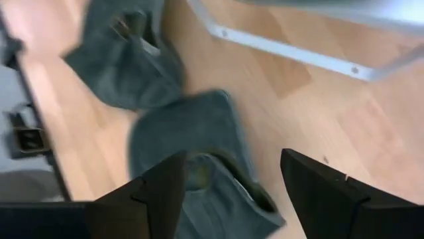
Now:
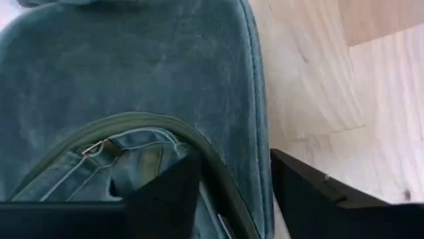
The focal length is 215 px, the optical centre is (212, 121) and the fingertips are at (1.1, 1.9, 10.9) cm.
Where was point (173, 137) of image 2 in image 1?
[210, 155]
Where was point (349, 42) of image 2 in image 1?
[279, 98]
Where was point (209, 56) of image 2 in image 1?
[219, 116]
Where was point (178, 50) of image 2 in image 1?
[205, 117]
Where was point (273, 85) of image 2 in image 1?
[252, 123]
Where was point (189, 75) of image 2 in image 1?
[212, 126]
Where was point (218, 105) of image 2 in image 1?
[227, 136]
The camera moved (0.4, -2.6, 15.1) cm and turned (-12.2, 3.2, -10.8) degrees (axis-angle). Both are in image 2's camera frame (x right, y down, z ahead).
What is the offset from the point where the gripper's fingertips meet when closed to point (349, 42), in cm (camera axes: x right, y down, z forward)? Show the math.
Same point in image 1: (279, 98)
Lens distortion: small
Corrected for the turn = (279, 98) rotated by (12.2, -3.2, 10.8) degrees = (276, 63)
Parallax in x = 276 - 349 = -73 px
Pixels from centre = 276 - 212 = 64 px
Depth = (focal length · move right - pixels from centre · move ahead) / parallax = (215 · 0.4 - 64 · 15.1) / (-73) = (86 - 966.4) / (-73) = -880.4 / (-73) = 12.1 cm
Right of the camera = (x - centre x) · depth / focal length = (349 - 212) · 12.1 / 215 = 7.7 cm
Down from the camera = (y - centre y) · depth / focal length = (42 - 121) · 12.1 / 215 = -4.4 cm
From the fingertips = (right, down, depth) - fingertips = (7.7, -4.4, 12.1) - (1.1, 1.9, 10.9) = (6.6, -6.3, 1.2) cm
Would closing now pinch that exact spot? no
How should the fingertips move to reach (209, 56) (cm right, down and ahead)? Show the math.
Same point in image 1: (219, 116)
Lens distortion: small, but there's too little parallax to triangulate reliably
Estimated depth ≈ 12.0 cm
Right of the camera = (x - centre x) · depth / focal length = (209 - 212) · 12.0 / 215 = -0.2 cm
Down from the camera = (y - centre y) · depth / focal length = (56 - 121) · 12.0 / 215 = -3.6 cm
From the fingertips = (right, down, depth) - fingertips = (-0.2, -3.6, 12.0) - (1.1, 1.9, 10.9) = (-1.3, -5.5, 1.1) cm
Would closing now pinch that exact spot? no
